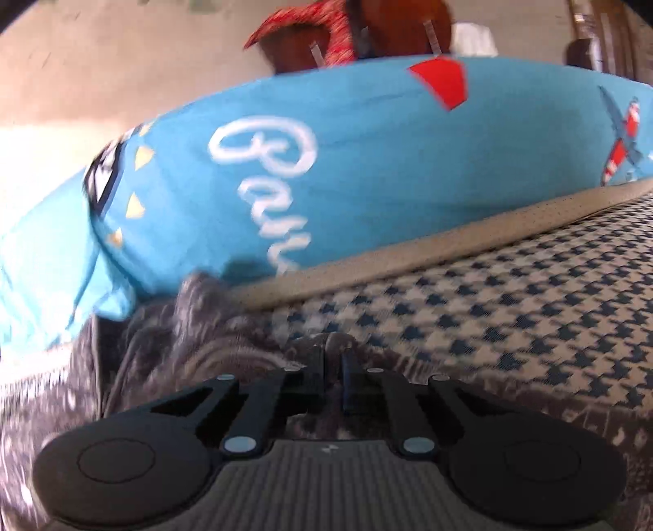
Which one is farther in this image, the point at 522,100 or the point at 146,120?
the point at 146,120

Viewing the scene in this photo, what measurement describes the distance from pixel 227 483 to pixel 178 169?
9.62 inches

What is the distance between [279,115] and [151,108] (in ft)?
3.083

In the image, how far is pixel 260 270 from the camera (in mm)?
257

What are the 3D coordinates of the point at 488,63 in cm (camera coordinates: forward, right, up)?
(21.5, 16.2, 22.3)

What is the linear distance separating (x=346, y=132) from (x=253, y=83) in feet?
0.317

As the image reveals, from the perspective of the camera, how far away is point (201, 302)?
172mm

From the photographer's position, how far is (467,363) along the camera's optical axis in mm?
157

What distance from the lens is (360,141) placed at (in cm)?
22.6

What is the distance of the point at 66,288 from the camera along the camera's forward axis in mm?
238

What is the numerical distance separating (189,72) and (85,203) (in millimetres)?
1021

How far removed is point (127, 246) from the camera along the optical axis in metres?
0.234

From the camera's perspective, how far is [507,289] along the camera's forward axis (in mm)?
191

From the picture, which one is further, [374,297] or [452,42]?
[452,42]

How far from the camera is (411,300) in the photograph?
207mm

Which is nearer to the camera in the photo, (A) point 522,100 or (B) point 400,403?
(B) point 400,403

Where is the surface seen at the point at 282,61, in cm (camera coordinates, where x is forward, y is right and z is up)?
(97.9, -18.5, 89.3)

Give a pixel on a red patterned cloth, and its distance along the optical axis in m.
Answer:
(322,21), 0.722 m
